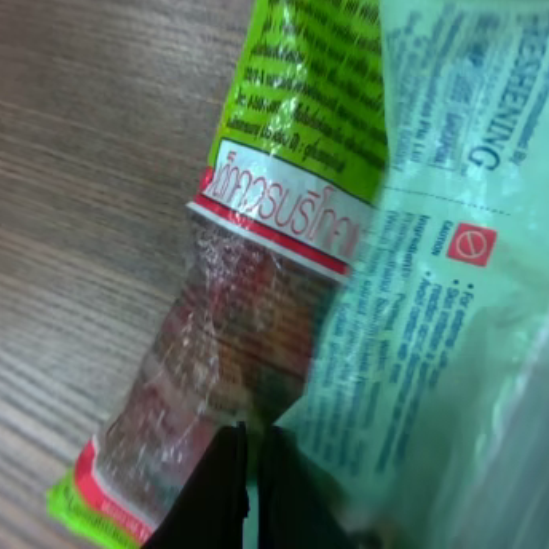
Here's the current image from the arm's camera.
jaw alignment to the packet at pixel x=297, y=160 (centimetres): right 0.8 / up 4.9
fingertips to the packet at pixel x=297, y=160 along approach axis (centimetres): 2.1
